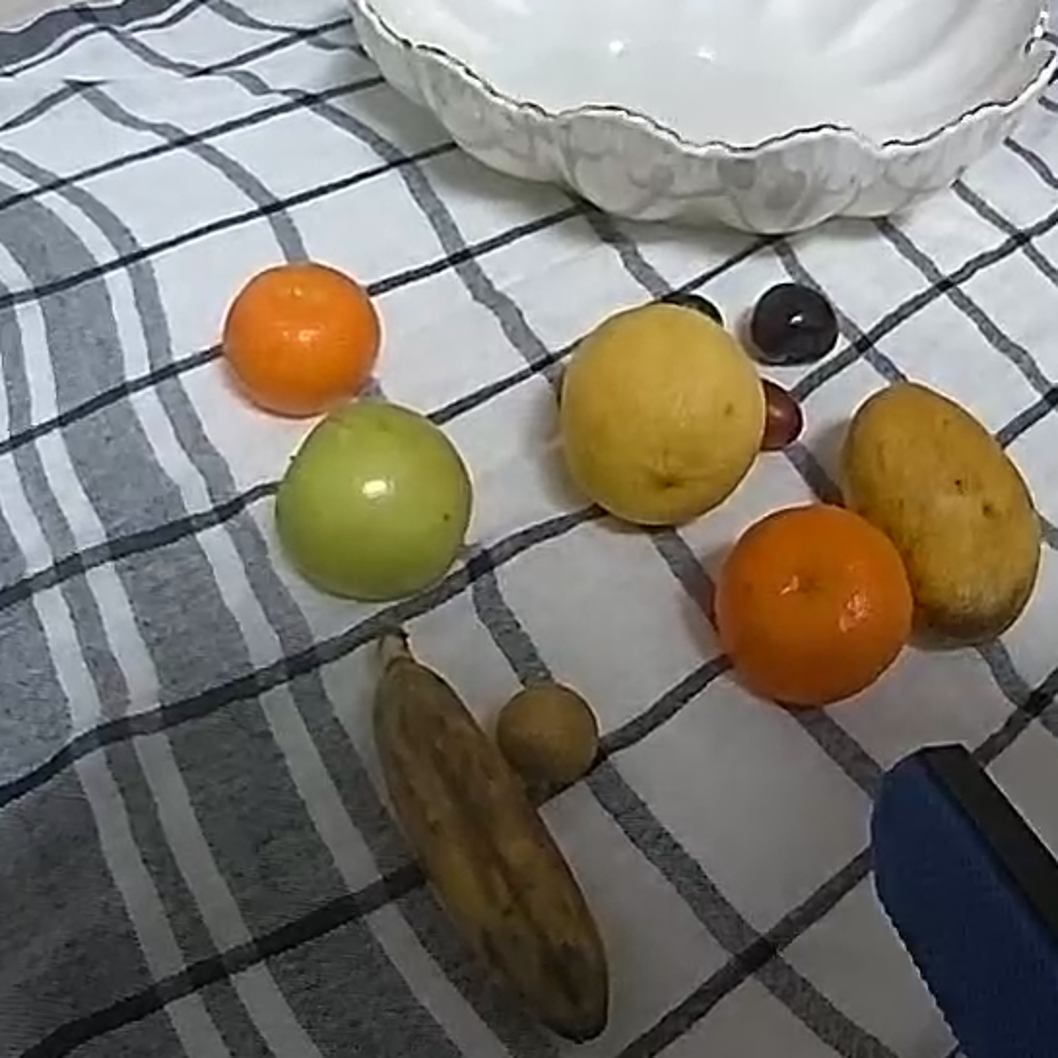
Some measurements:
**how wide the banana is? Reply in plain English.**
To fit around the banana, the fingers should spread 2.6 cm.

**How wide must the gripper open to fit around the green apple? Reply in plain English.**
The green apple measures 4.5 cm across.

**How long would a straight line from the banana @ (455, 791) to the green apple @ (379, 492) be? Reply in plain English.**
Measured point to point, the banana @ (455, 791) and the green apple @ (379, 492) are 7.5 cm apart.

